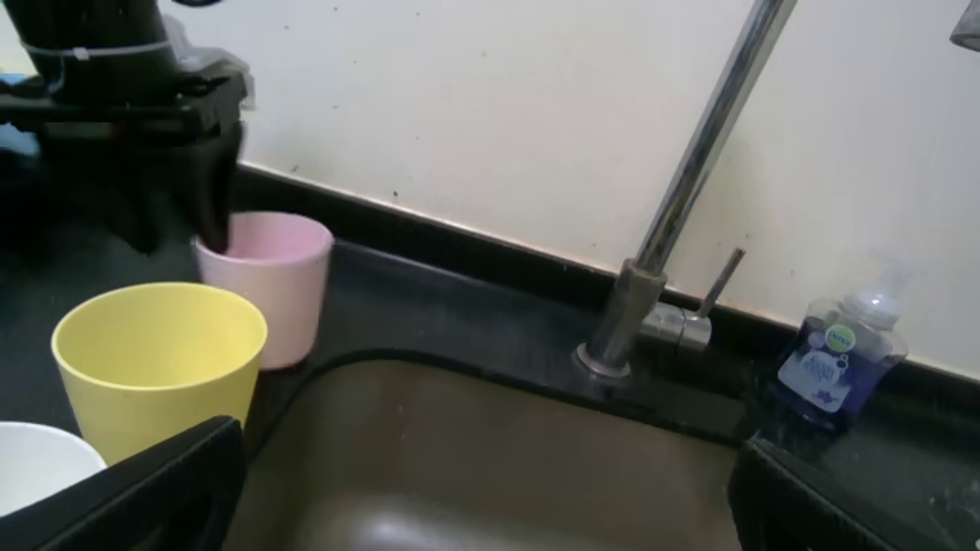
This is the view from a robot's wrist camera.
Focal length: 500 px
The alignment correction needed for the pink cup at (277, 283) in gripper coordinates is 12.6 cm left and 6.4 cm down.
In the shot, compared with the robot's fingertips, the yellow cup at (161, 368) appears higher.
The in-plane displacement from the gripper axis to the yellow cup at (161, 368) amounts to 16.9 cm left and 8.4 cm down.
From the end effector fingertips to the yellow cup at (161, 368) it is 22.9 cm.
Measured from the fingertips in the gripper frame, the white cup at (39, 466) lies 18.4 cm left, 8.6 cm down and 7.0 cm forward.
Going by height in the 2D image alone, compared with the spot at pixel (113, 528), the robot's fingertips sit higher.
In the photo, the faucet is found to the right of the gripper.
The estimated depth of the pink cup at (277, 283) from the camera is 29.2 cm.
